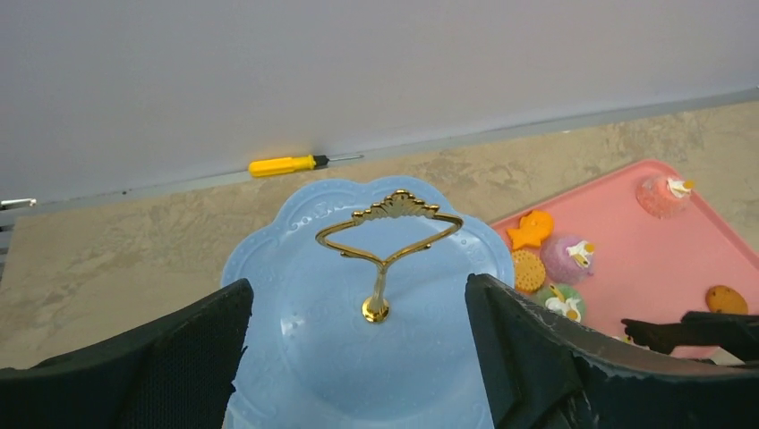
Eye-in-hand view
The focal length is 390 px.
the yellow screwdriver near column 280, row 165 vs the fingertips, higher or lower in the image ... Higher.
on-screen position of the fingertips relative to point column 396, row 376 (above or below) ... Above.
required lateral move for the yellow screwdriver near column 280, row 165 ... Left.
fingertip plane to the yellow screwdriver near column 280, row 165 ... 30 centimeters.
